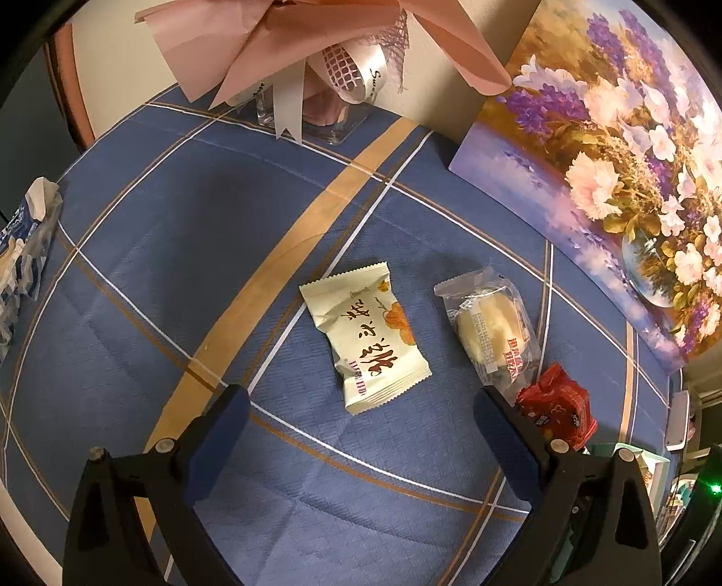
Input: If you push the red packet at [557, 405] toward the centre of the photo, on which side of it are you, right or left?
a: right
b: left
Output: a
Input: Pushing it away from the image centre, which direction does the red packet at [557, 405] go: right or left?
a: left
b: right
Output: b
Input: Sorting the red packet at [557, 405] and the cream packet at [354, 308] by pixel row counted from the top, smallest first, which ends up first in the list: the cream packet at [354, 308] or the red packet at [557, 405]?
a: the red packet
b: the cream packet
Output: b
